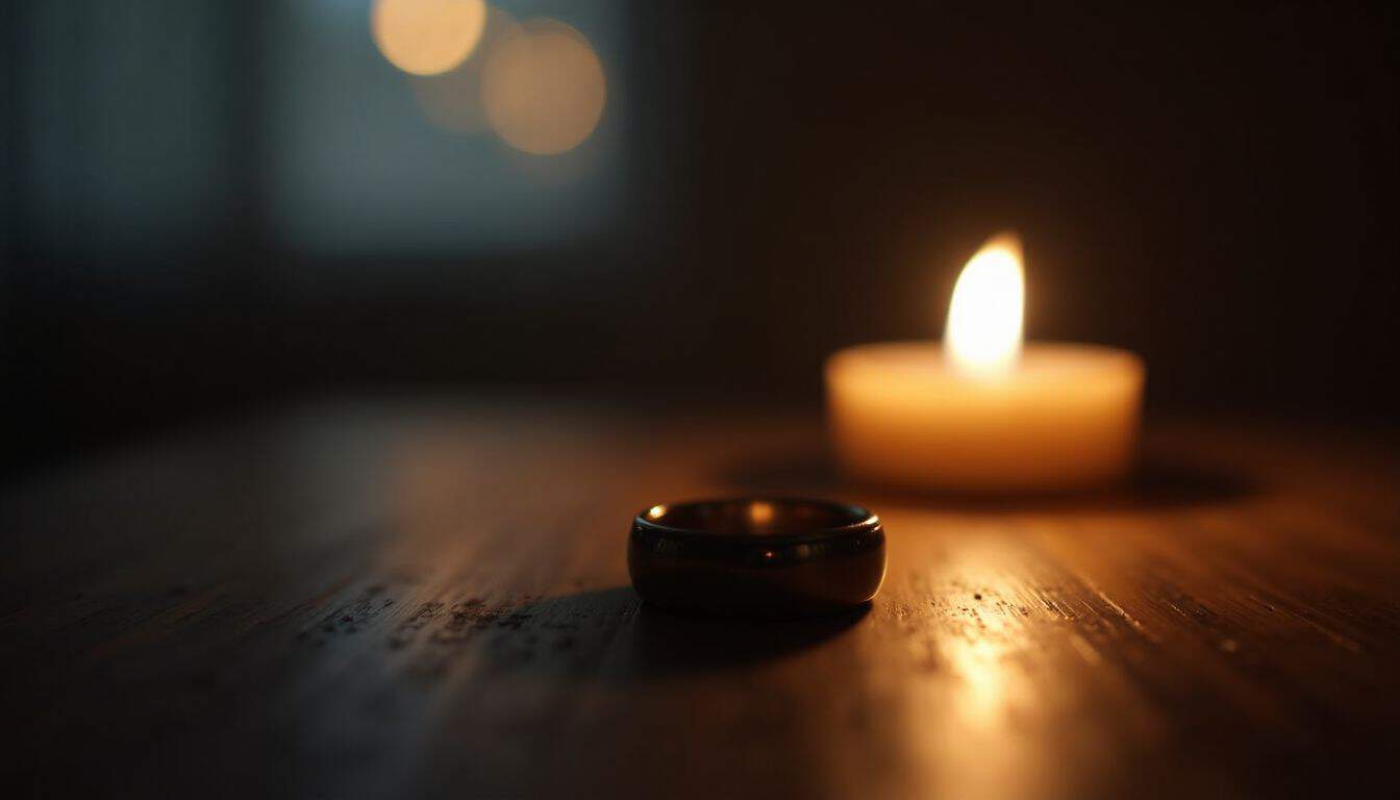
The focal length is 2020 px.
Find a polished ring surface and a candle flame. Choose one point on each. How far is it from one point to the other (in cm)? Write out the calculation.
Polished ring surface: pixel (756, 556), depth ≈ 17.5 cm
Candle flame: pixel (988, 309), depth ≈ 24.8 cm
Difference in the image plane ≈ 3.9 cm
Depth difference = 24.8 − 17.5 = 7.3 cm
Straight-line distance = √(difference in the image plane² + depth difference²) = √(3.9² + 7.3²) = 8.3 cm
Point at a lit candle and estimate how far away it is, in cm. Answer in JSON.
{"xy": [985, 398], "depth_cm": 23.5}
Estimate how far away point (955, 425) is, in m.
0.23
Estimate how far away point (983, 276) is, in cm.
24.9
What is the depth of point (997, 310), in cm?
24.8
